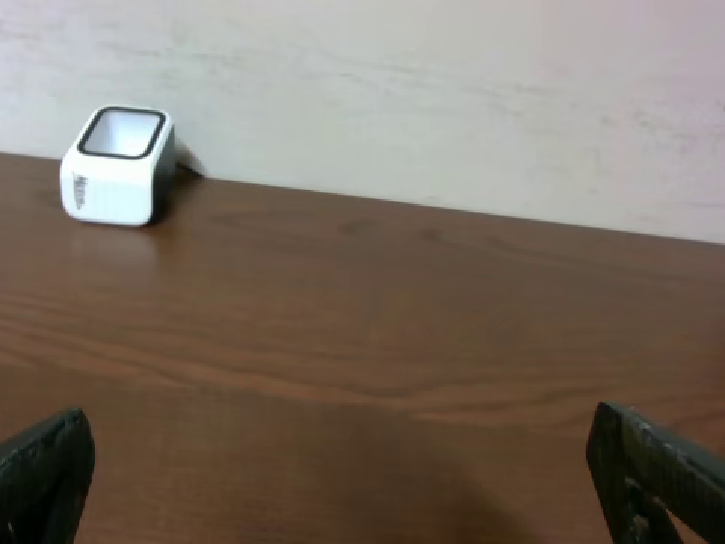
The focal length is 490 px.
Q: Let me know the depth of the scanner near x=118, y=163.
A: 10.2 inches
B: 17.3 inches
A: B
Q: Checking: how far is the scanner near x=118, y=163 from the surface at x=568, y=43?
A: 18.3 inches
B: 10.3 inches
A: A
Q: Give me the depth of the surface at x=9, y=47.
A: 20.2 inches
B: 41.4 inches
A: A
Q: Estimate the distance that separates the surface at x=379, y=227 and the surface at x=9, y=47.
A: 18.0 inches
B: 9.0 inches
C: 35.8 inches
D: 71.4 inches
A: A
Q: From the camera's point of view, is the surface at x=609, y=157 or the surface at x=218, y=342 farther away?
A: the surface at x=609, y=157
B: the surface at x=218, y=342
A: A
